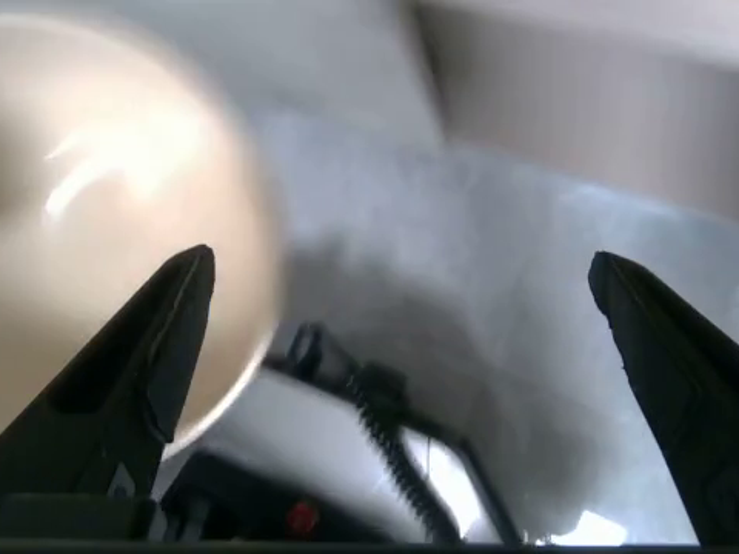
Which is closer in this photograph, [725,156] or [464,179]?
[725,156]

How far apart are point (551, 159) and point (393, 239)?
0.24 meters

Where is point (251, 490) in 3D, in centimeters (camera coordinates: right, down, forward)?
(-15.9, 28.8, 68.2)

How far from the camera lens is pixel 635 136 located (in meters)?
0.49

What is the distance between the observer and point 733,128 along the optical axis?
0.47m

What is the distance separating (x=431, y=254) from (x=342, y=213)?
0.14 meters

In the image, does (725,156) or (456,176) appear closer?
(725,156)

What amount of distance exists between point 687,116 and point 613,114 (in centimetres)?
6.4

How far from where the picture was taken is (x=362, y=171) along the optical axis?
70.3 centimetres

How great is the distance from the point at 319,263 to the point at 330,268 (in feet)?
0.06

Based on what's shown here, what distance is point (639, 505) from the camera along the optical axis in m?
0.60

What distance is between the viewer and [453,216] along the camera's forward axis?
0.67 metres

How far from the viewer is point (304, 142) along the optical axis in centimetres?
72.6

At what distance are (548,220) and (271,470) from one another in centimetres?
51.7

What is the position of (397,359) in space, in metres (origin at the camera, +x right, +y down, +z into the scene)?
(0.038, 0.112, 0.688)

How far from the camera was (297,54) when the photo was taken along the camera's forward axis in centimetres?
38.8

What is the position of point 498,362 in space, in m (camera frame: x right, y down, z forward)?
(0.165, 0.110, 0.651)

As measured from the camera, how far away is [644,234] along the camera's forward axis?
0.61m

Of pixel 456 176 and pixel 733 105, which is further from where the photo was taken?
pixel 456 176

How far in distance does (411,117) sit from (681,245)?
1.224 ft

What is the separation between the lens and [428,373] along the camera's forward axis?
676 mm
